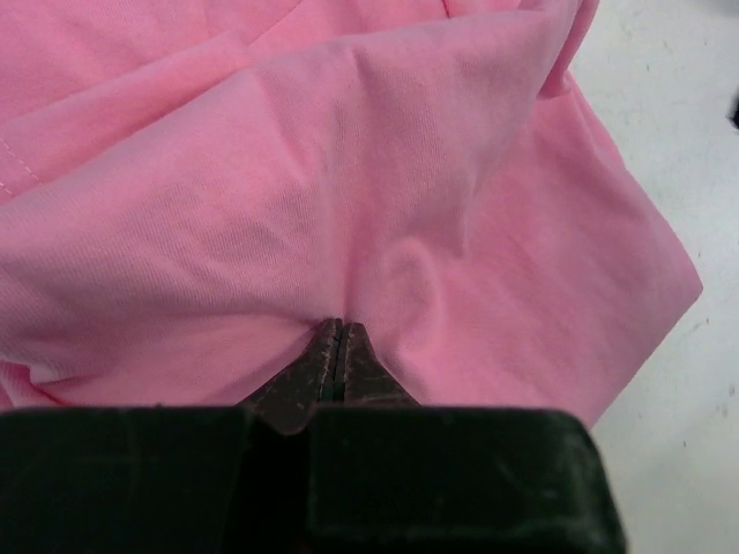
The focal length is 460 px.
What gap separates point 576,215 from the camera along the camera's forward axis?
0.609 feet

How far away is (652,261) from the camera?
0.606ft

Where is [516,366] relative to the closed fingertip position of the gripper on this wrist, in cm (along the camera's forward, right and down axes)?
(1.8, 6.3, 1.5)

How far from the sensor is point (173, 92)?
0.124 meters

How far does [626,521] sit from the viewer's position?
0.221 metres

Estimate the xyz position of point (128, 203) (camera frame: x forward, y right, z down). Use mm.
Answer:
(99, -51, -17)

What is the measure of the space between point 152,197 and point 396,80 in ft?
0.240

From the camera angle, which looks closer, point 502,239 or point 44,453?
point 44,453

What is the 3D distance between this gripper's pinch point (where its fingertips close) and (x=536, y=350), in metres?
0.076

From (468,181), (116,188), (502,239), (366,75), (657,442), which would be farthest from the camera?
(657,442)

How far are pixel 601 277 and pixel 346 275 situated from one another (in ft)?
0.360

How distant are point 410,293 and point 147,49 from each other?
0.107 metres

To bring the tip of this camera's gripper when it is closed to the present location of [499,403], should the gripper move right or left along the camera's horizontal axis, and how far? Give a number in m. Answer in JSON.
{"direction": "right", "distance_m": 0.054}

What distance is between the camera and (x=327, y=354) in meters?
0.112

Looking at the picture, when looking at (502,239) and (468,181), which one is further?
(502,239)

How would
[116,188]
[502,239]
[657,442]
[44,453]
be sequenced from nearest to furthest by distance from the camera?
[44,453] < [116,188] < [502,239] < [657,442]

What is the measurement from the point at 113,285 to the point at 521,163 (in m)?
0.153

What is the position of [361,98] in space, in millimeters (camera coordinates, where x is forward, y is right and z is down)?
(128, 0, -52)

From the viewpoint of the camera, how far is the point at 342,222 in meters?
0.139

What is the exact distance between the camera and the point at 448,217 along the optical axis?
15.4cm

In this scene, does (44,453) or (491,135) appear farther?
(491,135)

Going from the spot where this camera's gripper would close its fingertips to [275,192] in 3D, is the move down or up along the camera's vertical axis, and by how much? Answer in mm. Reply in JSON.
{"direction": "up", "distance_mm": 40}

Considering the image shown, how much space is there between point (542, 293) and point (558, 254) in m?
0.018

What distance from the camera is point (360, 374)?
0.321ft

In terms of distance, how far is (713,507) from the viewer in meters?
0.255

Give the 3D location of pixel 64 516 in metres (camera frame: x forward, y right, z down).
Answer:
(0.031, -0.020, 0.016)

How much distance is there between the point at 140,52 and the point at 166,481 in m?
0.133
